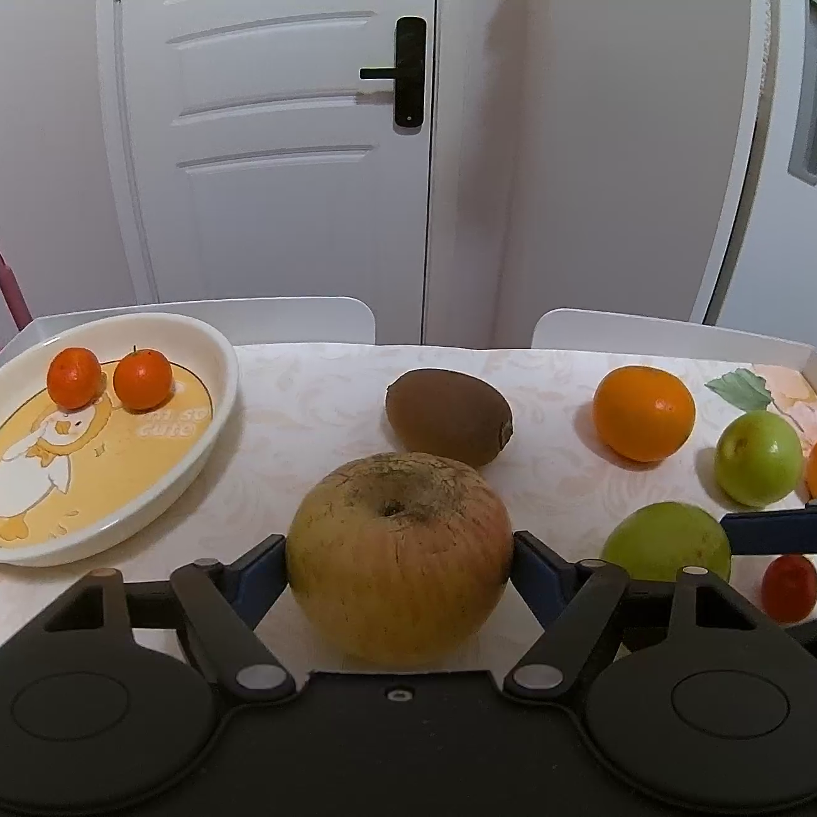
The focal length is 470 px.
Is the breadth of the large yellow-brown apple near (401, 553) smaller than 3 cm? Answer in JSON. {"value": false}
Which has more distance from the camera: the large yellow-brown apple near (401, 553) or the kiwi near (448, 415)? Answer in JSON. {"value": "kiwi"}
How far back from the lens is the pink handle near (8, 290) (cm)? Answer in JSON. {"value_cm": 34.5}
